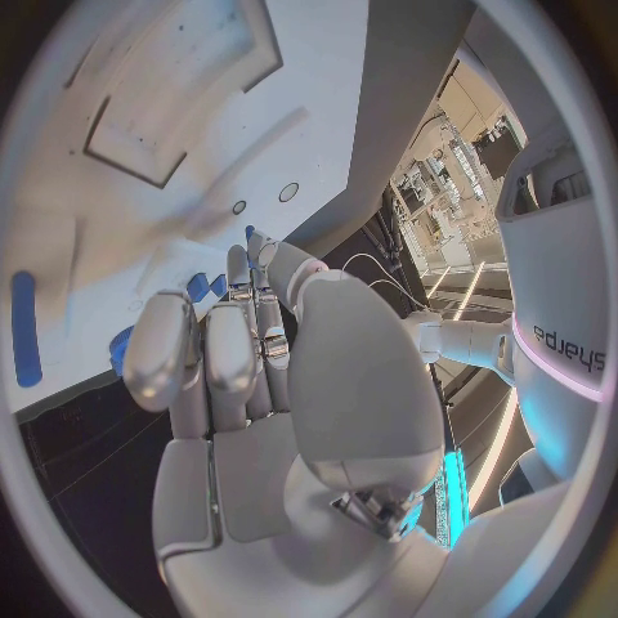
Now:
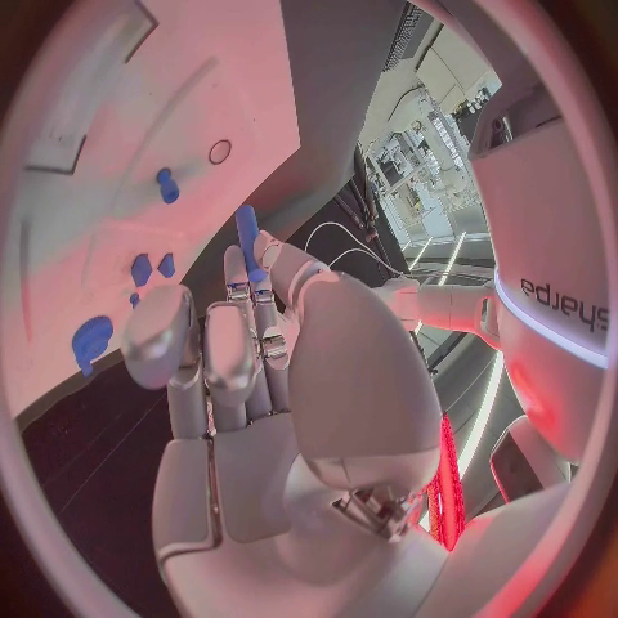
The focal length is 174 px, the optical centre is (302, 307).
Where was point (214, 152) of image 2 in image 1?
[284, 192]
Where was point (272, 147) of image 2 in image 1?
[326, 189]
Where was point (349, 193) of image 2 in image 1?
[375, 224]
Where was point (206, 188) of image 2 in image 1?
[268, 221]
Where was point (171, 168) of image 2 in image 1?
[247, 201]
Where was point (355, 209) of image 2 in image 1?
[381, 239]
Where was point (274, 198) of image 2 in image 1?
[315, 230]
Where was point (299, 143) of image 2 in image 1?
[346, 185]
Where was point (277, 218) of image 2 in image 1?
[313, 245]
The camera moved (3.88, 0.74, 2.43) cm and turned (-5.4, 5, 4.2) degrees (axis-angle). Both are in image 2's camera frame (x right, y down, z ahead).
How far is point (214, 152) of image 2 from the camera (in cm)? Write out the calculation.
Same point in image 1: (284, 192)
Lens distortion: too large to triangulate
Depth by eye: about 11.6 cm
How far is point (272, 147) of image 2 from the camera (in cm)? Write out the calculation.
Same point in image 1: (326, 189)
Lens distortion: too large to triangulate
Depth by eye: about 17.0 cm
